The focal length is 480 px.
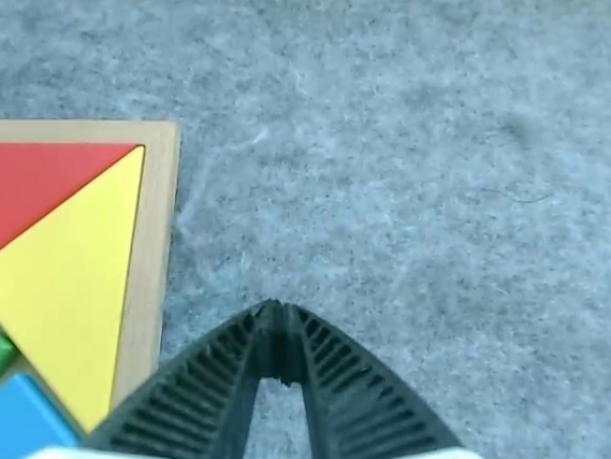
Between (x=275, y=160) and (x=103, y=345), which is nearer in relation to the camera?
(x=103, y=345)

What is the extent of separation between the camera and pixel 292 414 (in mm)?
145

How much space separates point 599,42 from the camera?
0.20m

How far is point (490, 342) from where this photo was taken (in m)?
0.15

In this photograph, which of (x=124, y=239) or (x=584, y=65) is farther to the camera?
(x=584, y=65)

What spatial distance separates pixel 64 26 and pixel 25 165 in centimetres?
6.8

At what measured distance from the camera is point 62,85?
0.609 ft

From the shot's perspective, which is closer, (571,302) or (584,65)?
(571,302)

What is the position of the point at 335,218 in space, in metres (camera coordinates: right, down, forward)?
(0.010, -0.004, 0.166)

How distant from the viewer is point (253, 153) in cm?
17.6

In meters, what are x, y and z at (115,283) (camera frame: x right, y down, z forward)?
(-0.058, 0.016, 0.150)

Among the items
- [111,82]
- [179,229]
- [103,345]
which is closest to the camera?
[103,345]

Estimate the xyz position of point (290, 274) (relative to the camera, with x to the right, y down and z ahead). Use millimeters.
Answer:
(-5, 15, 159)

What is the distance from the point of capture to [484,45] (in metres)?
0.20

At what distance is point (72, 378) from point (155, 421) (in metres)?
0.07

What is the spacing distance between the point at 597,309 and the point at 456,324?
0.05 meters

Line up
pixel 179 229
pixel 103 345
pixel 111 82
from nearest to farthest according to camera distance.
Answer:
pixel 103 345, pixel 179 229, pixel 111 82

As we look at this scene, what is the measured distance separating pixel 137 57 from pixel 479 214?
143mm

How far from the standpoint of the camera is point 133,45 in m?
0.19

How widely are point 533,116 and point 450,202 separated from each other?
0.05 metres

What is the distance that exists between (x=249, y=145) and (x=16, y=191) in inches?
3.06

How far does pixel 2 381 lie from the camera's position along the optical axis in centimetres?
14.2

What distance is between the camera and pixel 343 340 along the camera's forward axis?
0.350 feet
